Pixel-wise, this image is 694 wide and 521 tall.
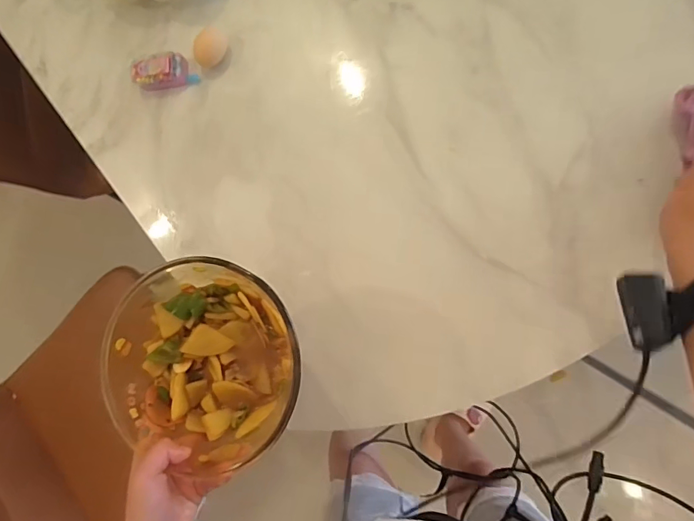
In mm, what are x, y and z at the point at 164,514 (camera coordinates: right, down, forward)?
(-149, 205, 362)

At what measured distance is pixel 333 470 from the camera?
0.947 m

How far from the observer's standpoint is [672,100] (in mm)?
525

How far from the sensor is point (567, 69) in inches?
21.42

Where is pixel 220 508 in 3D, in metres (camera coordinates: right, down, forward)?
(-0.390, 0.746, 1.368)

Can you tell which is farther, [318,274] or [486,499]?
[486,499]

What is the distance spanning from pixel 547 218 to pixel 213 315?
0.394 metres

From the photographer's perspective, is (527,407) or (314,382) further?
(527,407)

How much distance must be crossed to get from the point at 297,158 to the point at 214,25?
23.8cm

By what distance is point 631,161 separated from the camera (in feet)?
1.766

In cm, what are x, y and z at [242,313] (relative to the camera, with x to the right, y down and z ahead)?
(-10.5, 5.2, 43.8)

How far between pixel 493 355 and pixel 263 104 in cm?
43.3

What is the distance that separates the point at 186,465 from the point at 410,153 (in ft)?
1.400

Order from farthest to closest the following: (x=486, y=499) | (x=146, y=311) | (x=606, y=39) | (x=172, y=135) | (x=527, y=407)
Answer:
(x=527, y=407) > (x=486, y=499) > (x=172, y=135) > (x=606, y=39) > (x=146, y=311)

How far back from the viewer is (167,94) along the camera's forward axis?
61.4 centimetres

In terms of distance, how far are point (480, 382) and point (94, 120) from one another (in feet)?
2.107

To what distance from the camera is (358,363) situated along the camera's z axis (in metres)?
0.576

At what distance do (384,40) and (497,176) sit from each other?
227mm

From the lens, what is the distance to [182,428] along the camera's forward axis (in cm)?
42.8

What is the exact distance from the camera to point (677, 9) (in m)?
0.527

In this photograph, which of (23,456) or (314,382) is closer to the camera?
(314,382)

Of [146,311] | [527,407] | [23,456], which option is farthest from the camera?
[527,407]

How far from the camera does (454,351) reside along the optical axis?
0.570 meters
